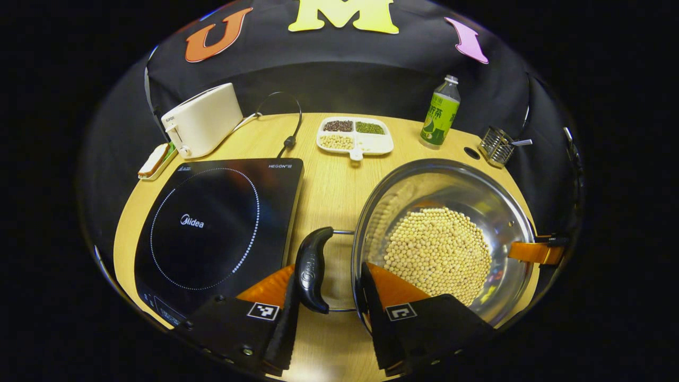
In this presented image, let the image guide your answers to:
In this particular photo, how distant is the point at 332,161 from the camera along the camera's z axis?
288 millimetres

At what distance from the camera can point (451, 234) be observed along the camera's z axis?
183 mm

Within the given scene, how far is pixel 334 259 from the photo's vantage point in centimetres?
17.9

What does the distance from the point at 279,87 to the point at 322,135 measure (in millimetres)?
296

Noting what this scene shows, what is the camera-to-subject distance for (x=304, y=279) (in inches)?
4.21

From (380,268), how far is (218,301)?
0.122 meters

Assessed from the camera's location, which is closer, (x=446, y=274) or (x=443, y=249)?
(x=446, y=274)

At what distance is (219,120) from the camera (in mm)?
303

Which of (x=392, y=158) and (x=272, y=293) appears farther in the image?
(x=392, y=158)

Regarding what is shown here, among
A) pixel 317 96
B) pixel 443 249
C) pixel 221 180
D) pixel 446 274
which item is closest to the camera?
pixel 446 274

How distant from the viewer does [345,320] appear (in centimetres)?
12.9

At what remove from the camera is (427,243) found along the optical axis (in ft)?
0.584

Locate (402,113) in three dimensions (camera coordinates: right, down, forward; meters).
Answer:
(0.218, -0.311, 0.485)

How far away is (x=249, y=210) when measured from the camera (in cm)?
16.4

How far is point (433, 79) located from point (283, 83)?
47.8cm

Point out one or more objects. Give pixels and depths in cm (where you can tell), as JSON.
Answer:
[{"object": "white divided tray", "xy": [372, 145], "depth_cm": 30.4}, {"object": "pale wooden table", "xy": [329, 185], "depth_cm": 25.2}, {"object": "cream toaster", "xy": [203, 120], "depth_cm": 24.6}, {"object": "flat black induction cooktop", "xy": [212, 223], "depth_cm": 14.8}, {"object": "small wire basket", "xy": [495, 146]}, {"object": "green label", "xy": [440, 111], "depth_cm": 25.0}]

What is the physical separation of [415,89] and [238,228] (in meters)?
0.605

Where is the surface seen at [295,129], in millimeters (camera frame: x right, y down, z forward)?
(-101, -175, 368)
